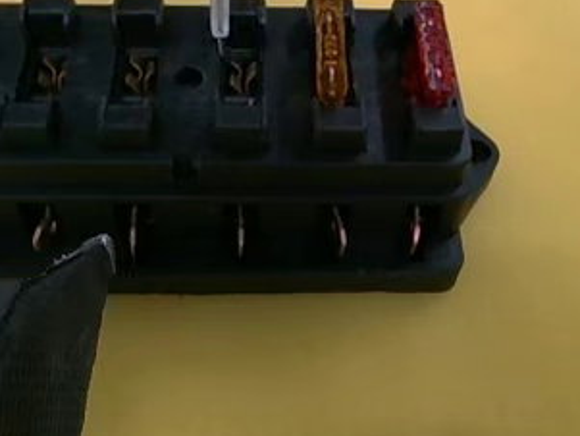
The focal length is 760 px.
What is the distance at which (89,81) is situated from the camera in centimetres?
12.4

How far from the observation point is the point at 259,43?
128 millimetres

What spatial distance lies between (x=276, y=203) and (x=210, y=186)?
1.1 cm

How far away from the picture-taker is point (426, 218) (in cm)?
12.7

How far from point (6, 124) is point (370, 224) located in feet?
0.194

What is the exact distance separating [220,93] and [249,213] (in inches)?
0.78

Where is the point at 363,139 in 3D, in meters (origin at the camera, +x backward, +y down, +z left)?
(-0.115, -0.012, -0.011)

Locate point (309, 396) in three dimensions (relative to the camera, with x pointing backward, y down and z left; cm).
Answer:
(-12.5, 2.9, -0.3)

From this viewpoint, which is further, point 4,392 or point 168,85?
point 168,85

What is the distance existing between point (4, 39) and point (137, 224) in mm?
39

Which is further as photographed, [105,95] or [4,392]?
[105,95]

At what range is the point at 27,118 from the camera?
11.3 centimetres

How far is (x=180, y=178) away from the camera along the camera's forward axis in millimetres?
119

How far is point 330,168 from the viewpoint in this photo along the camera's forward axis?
11.7 centimetres

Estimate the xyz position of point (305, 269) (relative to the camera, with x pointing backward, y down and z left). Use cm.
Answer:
(-12.8, 0.8, -0.2)

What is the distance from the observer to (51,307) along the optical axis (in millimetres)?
83

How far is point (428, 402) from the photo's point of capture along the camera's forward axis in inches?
4.89

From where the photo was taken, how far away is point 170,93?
123 mm

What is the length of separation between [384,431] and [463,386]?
0.050 feet

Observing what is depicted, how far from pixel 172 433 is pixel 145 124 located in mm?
48
